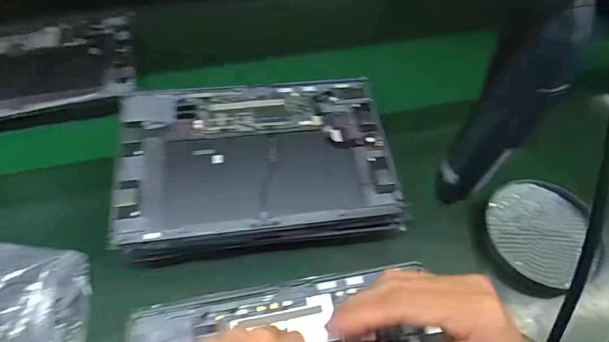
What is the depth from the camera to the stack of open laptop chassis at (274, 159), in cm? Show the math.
Edges: (110, 196), (396, 170)
Real span across the line of sight ≈ 28.3 cm
Span in the image = √((396 − 110)² + (196 − 170)²) = 287 px
Focal length ≈ 420 px
Depth = focal length × real span / span in the image = 420 × 28.3 / 287 = 41.4 cm
